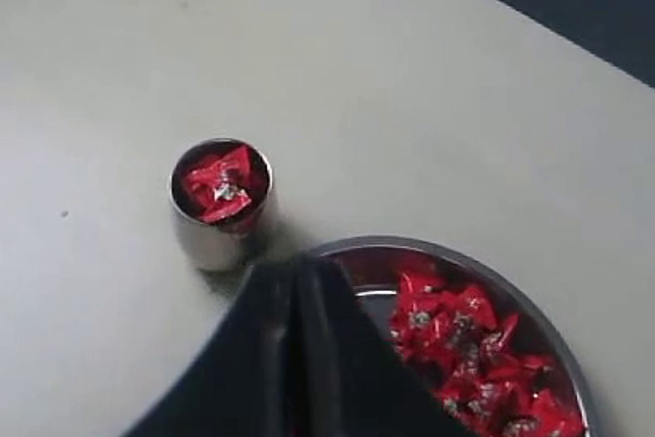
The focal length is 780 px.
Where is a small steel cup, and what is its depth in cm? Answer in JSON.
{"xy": [223, 245], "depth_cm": 49.6}
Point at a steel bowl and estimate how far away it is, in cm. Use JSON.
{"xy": [368, 258], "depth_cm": 52.6}
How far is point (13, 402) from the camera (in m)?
0.499
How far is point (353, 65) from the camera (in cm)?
66.4
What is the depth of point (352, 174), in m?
0.599
